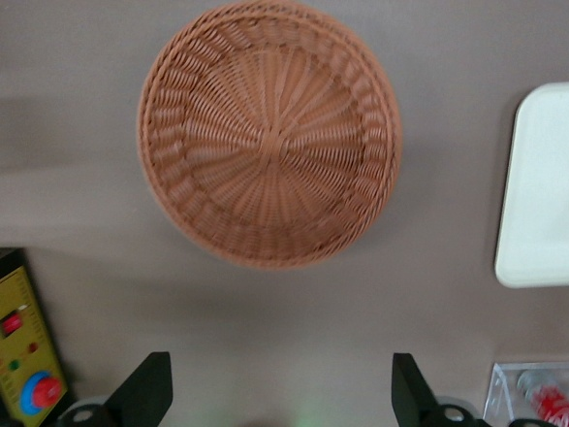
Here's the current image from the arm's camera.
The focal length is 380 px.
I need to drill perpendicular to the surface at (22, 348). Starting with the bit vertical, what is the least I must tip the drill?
Approximately 88°.
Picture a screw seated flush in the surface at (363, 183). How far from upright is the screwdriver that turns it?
Approximately 54°.
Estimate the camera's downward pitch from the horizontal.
Approximately 70°.
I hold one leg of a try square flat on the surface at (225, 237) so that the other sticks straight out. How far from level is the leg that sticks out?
Approximately 33°.
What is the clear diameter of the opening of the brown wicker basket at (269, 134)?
Approximately 27.3 centimetres.
